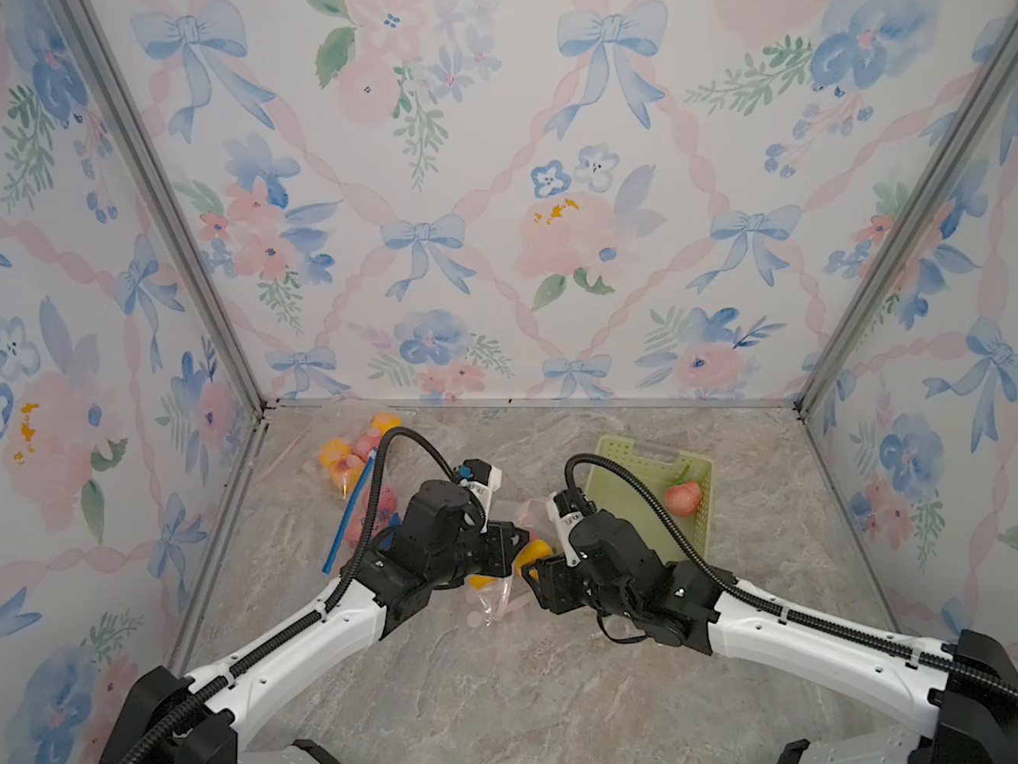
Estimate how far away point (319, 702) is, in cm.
84.4
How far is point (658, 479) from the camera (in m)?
1.10
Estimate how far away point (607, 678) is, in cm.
87.1
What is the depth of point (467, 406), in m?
1.23
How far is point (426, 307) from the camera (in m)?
1.08
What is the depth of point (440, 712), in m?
0.84
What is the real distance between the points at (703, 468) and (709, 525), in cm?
13.4
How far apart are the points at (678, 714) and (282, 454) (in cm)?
84.1
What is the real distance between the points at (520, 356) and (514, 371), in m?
0.04
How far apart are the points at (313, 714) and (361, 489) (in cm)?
33.7
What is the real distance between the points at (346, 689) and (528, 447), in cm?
55.5
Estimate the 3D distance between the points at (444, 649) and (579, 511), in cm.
35.7
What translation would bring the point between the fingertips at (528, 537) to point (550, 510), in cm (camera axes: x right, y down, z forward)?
2.4, -4.3, -7.1
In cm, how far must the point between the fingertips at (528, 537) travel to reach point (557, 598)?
12.4
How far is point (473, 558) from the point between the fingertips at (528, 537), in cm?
13.0
